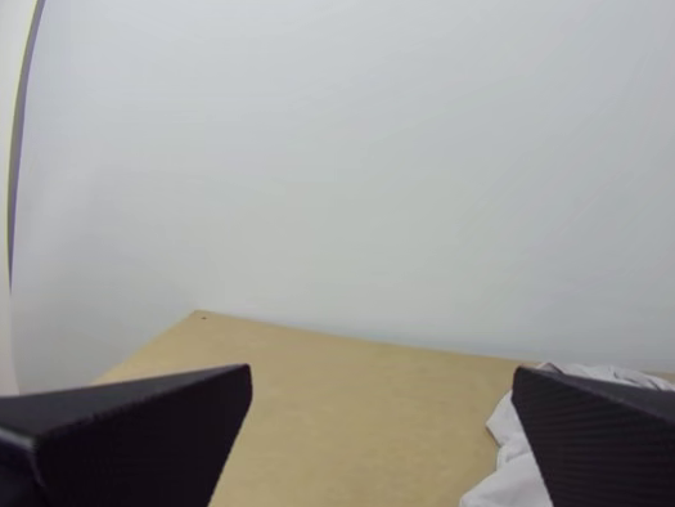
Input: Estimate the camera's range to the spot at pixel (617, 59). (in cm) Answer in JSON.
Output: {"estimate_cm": 48}
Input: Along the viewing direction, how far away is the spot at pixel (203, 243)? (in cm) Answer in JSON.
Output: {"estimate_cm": 58}
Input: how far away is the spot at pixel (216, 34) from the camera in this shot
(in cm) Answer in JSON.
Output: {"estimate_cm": 54}
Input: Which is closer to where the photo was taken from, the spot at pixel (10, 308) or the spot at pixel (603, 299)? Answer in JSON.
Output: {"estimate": "spot at pixel (603, 299)"}
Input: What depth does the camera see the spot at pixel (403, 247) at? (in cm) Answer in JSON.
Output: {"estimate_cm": 56}
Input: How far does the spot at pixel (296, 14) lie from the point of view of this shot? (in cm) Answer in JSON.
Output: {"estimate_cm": 52}
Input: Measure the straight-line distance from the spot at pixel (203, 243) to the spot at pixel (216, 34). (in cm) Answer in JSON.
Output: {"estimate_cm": 29}
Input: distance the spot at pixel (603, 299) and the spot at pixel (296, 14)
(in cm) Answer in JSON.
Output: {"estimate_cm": 57}
